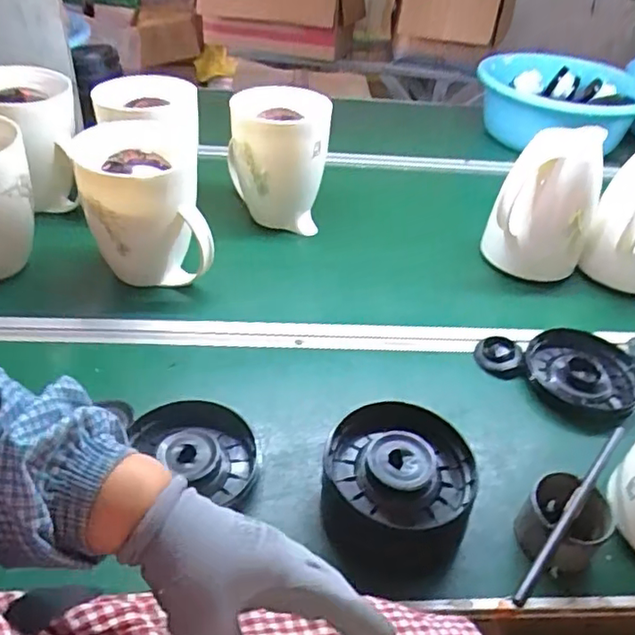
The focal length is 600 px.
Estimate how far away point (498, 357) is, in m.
0.717
